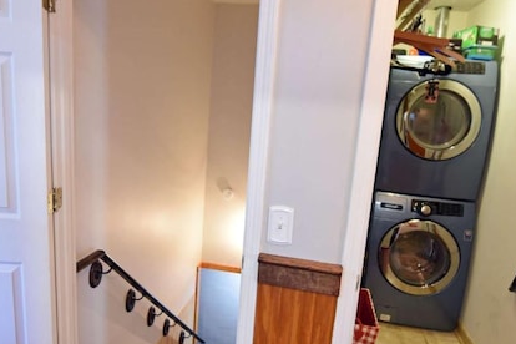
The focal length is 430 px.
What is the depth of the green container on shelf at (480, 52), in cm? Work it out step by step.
Endpoints: (463, 51), (498, 53)
Actual size ≈ 21.5 cm
Size in the image = √((498 − 463)² + (53 − 51)²) = 35 px
Depth = focal length × actual size / size in the image = 430 × 21.5 / 35 = 264.1 cm
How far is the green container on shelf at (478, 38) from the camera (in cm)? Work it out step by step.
Endpoints: (453, 36), (498, 33)
Actual size ≈ 27.4 cm
Size in the image = √((498 − 453)² + (36 − 33)²) = 45 px
Depth = focal length × actual size / size in the image = 430 × 27.4 / 45 = 261.8 cm
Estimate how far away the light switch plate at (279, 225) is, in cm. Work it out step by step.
Endpoints: (280, 205), (280, 244)
Actual size ≈ 13.1 cm
Size in the image = 244 − 205 = 39 px
Depth = focal length × actual size / size in the image = 430 × 13.1 / 39 = 144.4 cm
